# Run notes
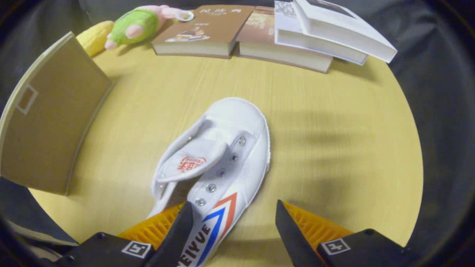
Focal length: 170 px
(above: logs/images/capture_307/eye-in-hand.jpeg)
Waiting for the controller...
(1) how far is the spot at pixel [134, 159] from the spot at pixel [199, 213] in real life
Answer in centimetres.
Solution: 13.1 cm
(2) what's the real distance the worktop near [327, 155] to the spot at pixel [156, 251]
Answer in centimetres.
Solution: 20.9 cm
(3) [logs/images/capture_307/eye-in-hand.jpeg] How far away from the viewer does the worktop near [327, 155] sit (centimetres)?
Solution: 19.4 cm
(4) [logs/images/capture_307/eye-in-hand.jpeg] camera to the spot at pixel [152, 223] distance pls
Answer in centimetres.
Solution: 9.8 cm
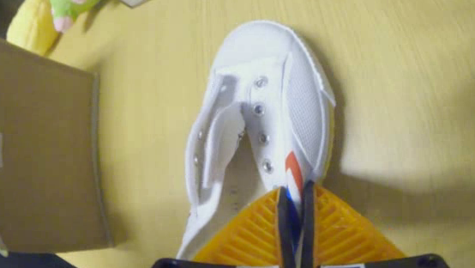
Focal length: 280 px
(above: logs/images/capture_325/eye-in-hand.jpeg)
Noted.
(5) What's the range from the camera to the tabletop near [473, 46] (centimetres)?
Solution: 13.0 cm
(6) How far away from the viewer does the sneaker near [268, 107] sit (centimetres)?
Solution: 17.4 cm
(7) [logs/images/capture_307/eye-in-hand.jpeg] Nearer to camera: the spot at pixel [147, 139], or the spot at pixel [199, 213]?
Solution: the spot at pixel [199, 213]
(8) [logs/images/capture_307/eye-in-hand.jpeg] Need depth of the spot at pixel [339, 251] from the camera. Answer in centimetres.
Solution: 5.6 cm
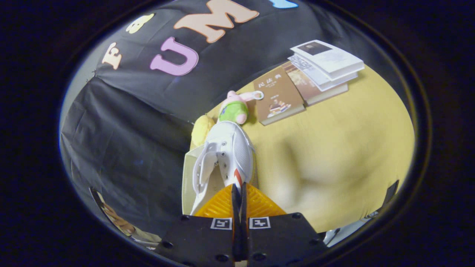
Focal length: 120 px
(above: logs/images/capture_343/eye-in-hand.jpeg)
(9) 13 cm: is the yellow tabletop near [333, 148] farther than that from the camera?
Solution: yep
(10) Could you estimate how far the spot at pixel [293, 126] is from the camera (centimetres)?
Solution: 35.2 cm
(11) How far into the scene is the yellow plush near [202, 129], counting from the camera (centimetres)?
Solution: 57.3 cm
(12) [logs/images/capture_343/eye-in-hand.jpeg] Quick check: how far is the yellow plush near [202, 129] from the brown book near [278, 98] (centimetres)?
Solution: 38.3 cm
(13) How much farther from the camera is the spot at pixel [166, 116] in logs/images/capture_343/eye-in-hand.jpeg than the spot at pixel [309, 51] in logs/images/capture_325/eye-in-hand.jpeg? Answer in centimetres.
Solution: 71.9 cm
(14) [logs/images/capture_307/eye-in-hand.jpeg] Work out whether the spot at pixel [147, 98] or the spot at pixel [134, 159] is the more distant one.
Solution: the spot at pixel [147, 98]
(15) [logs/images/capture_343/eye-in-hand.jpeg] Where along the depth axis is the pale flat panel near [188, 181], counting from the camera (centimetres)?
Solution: 36.9 cm
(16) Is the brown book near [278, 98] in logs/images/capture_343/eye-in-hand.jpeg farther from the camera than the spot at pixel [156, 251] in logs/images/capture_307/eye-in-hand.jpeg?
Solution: yep
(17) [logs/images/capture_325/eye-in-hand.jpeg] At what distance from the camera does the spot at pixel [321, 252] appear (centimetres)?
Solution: 9.4 cm
